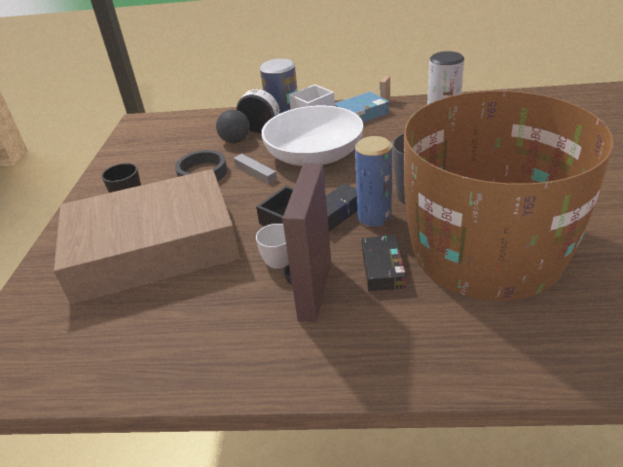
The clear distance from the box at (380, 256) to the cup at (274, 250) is 98 mm.
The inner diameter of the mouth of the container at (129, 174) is 57 mm.
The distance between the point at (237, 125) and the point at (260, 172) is 147 mm.
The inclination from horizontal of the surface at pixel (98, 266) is 90 deg.
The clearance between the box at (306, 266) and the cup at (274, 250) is 26 mm.
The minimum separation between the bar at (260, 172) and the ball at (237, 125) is 58 mm.
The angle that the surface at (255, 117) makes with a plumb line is 0 deg.
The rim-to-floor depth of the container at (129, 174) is 42 mm.
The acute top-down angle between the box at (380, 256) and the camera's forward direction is 3 deg.
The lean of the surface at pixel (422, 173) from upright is 0 deg.
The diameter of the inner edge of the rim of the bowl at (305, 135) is 182 mm.
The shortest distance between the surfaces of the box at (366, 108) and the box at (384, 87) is 8 mm.
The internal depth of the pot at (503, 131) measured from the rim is 185 mm.
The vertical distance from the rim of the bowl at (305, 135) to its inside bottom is 47 mm.
